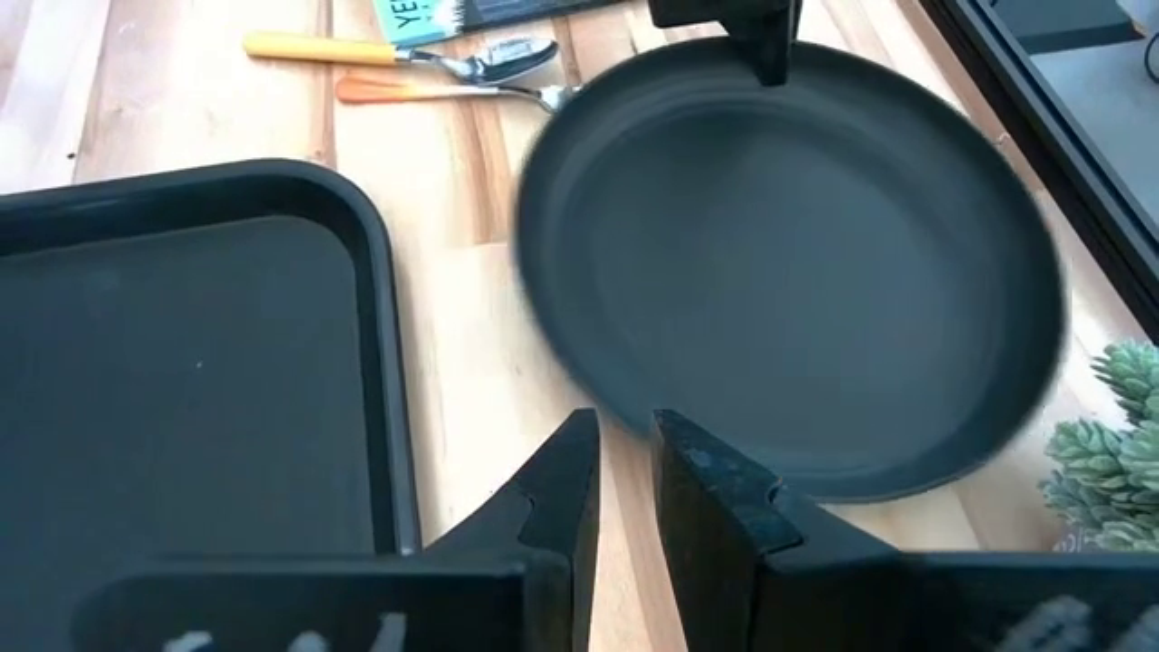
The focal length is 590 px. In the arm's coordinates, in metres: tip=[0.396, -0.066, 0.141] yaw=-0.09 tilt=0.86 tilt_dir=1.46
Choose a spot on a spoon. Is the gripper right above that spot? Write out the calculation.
Spoon: at (513, 57)
Going straight down, the gripper lands at: (589, 547)
Offset right in the picture: about -0.044 m
Offset up in the picture: about 0.280 m
Picture right, in the arm's axes = (cos(yaw), sin(yaw)) = (cos(-0.09), sin(-0.09)) = (0.996, -0.090)
Picture up, in the arm's axes = (-sin(yaw), cos(yaw)) = (0.090, 0.996)
Move = offset right * picture right + offset up * picture up = -0.044 * (0.996, -0.090) + 0.280 * (0.090, 0.996) = (-0.019, 0.283) m
Target = tip + move = (0.396, -0.066) + (-0.019, 0.283) = (0.377, 0.217) m
Length of the move = sqrt((-0.019)^2 + 0.283^2) = 0.284 m
Lined up (within 0.02 m)? 0.284 >= 0.02, so no
